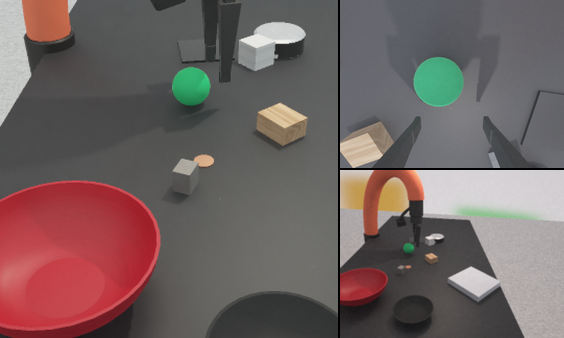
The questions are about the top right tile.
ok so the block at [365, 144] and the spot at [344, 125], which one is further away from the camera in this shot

spot at [344, 125]

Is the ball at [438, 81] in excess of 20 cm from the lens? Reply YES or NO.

NO

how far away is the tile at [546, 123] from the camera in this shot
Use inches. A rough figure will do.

6

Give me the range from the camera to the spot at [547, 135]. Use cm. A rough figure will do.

17

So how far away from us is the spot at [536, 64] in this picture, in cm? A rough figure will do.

15

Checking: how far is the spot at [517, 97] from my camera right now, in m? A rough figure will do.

0.16

